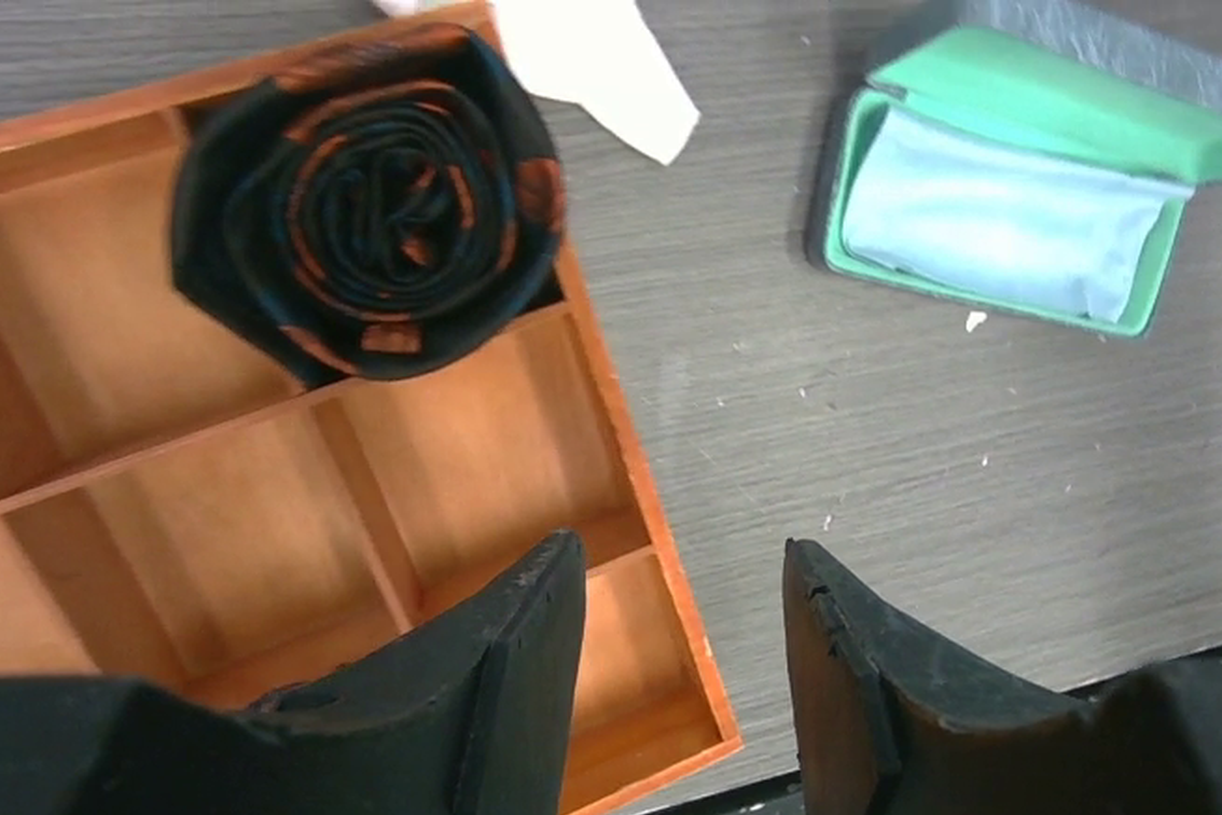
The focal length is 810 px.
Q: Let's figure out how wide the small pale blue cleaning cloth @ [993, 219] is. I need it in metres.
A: 0.057 metres
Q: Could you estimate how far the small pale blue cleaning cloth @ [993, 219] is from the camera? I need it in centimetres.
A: 32.6 centimetres
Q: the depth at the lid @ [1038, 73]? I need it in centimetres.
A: 25.8 centimetres
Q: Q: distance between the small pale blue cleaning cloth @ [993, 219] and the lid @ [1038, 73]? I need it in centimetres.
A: 7.4 centimetres
